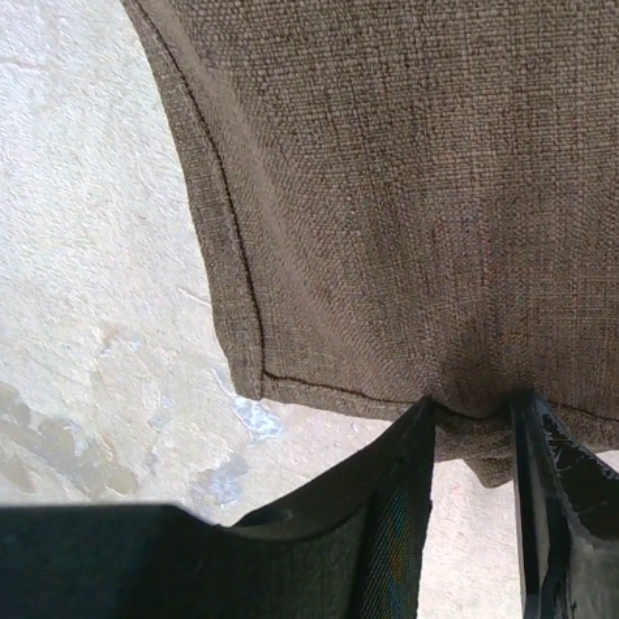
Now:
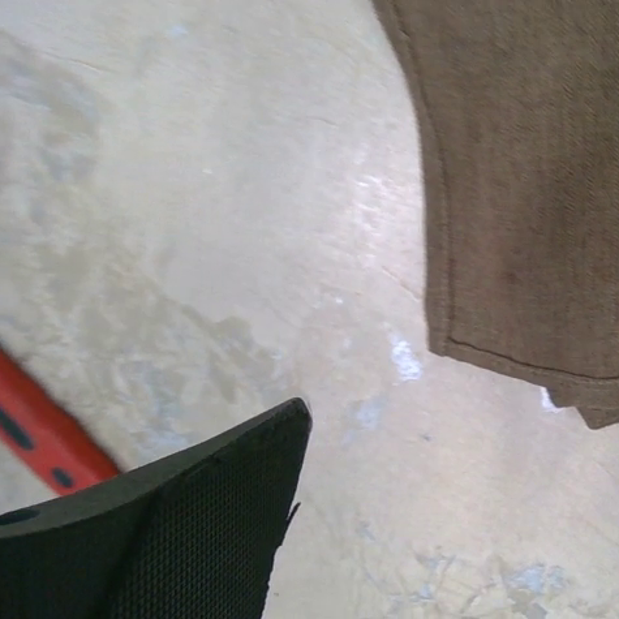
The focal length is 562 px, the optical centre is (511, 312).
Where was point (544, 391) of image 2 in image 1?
hidden
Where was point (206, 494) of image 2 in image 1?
on the gripper
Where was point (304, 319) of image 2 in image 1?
[93, 374]
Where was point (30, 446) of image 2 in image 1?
out of view
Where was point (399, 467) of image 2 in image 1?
hidden
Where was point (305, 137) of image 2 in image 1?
out of view
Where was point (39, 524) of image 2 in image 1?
on the gripper
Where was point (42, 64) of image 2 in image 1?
out of view
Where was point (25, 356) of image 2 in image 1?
out of view
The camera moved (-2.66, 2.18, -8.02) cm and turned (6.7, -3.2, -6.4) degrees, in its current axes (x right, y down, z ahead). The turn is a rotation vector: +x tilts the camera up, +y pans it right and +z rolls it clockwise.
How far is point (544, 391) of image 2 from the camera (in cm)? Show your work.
Same point in image 1: hidden, so can't triangulate
Depth by eye: about 25.0 cm
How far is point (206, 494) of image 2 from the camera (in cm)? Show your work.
Same point in image 1: it moves with the camera, so can't triangulate
Depth by eye: about 9.6 cm
